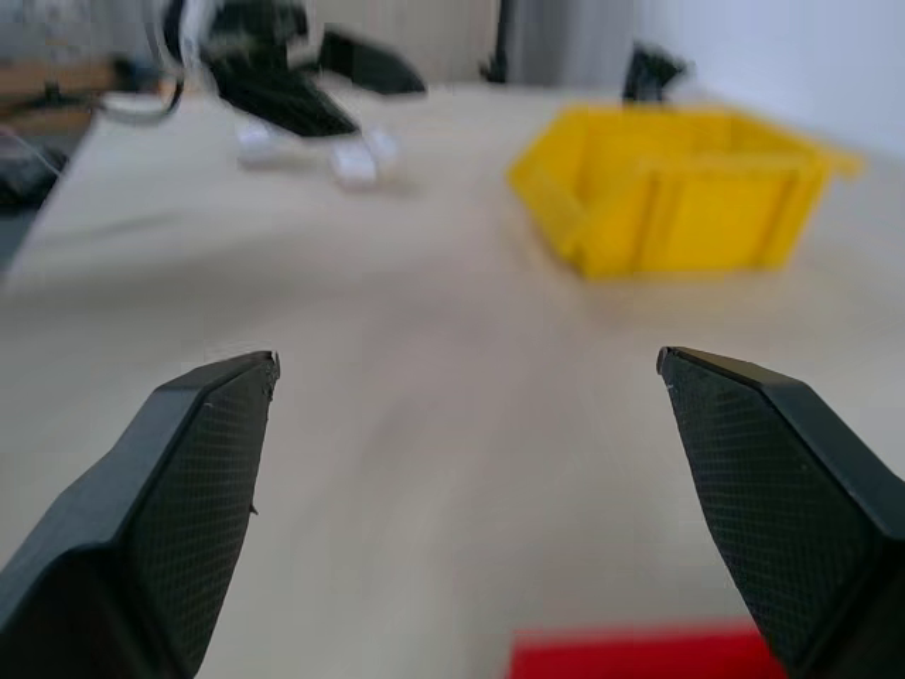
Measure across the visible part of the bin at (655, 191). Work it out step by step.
Real span ~ 18.8 cm
Opposite edges: (516, 191), (822, 191)
Span in pixels = 822 - 516 = 306 px
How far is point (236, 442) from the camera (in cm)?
8.1
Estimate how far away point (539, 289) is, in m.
0.34
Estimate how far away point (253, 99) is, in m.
0.28
